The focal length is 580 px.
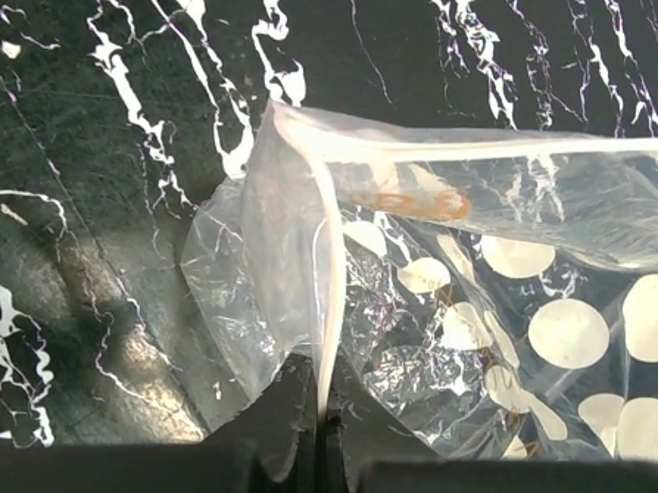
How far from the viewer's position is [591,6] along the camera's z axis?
41.2cm

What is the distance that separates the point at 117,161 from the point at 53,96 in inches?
1.36

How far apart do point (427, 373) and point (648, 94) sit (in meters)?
0.30

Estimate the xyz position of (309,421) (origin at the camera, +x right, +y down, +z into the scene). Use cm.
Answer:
(-0.3, 2.9, 9.3)

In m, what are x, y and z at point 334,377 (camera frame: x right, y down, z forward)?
(0.001, 0.026, 0.115)

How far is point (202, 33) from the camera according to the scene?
27.0cm

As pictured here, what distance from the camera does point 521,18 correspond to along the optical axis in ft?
1.23

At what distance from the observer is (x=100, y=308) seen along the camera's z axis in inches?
9.52

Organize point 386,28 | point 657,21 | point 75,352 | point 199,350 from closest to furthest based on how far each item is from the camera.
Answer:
point 75,352 < point 199,350 < point 386,28 < point 657,21

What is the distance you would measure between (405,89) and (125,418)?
0.23 metres

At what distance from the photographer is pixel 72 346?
0.773 ft

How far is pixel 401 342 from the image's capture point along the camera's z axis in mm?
295

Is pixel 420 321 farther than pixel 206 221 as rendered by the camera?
Yes

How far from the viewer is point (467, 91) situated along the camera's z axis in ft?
1.15

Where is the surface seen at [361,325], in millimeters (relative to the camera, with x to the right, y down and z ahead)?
(16, 40, 284)

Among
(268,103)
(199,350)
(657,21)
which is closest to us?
(199,350)

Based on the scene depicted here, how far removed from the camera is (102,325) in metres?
0.24

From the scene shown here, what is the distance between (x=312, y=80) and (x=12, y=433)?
21.1cm

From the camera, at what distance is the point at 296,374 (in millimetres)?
115

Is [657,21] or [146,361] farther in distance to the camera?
[657,21]

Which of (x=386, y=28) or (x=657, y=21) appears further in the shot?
(x=657, y=21)

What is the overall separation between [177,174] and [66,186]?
46 mm

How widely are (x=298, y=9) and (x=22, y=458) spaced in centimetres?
29.3
